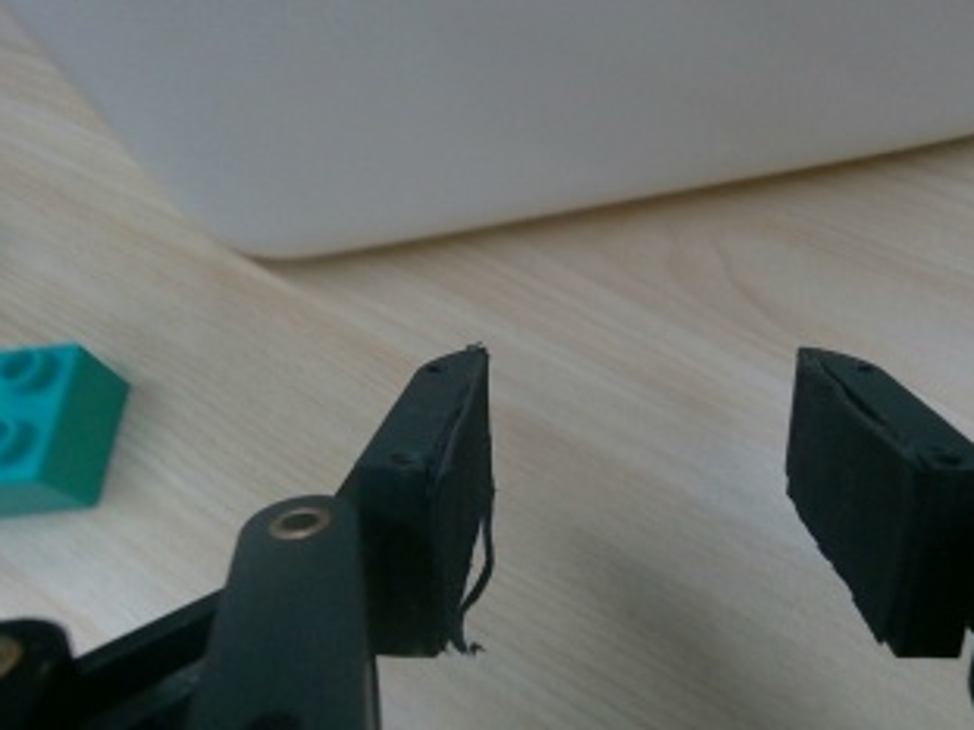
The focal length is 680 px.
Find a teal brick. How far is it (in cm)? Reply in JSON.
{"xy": [14, 430], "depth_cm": 13.3}
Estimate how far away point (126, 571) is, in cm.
14.0
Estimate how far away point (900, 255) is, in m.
0.18
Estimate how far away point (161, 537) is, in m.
0.14
